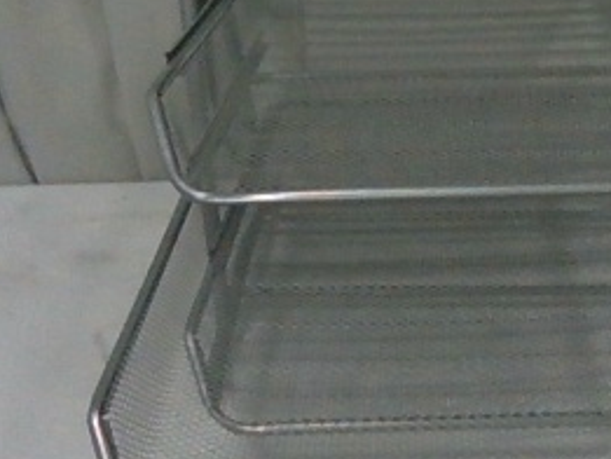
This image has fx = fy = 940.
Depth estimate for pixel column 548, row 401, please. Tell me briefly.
49.2 centimetres or so.
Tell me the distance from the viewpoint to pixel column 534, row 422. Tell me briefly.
Close to 47.8 centimetres.
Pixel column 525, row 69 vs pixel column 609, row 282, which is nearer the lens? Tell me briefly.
Pixel column 609, row 282 is in front.
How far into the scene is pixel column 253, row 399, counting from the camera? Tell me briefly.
Approximately 52.3 centimetres.
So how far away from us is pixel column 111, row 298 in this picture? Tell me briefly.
The camera is 62.8 centimetres from pixel column 111, row 298.
